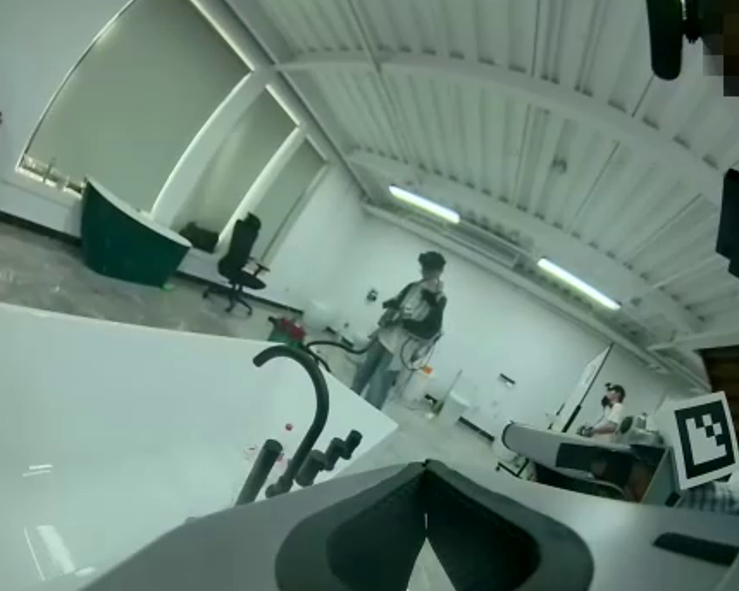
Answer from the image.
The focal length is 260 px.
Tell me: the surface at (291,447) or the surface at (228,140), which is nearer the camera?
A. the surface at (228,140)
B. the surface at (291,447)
B. the surface at (291,447)
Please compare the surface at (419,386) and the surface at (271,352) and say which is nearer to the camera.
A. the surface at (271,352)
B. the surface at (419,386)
A. the surface at (271,352)
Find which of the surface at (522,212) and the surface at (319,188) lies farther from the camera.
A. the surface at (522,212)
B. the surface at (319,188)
B. the surface at (319,188)
